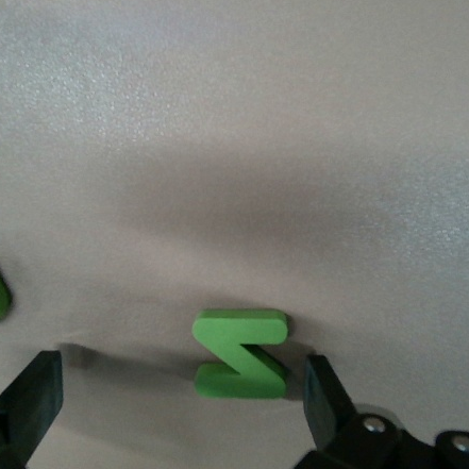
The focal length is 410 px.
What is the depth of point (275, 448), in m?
0.154
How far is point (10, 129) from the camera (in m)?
0.138
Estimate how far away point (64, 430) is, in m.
0.156
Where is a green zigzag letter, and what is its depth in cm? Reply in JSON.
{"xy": [250, 373], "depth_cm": 14.1}
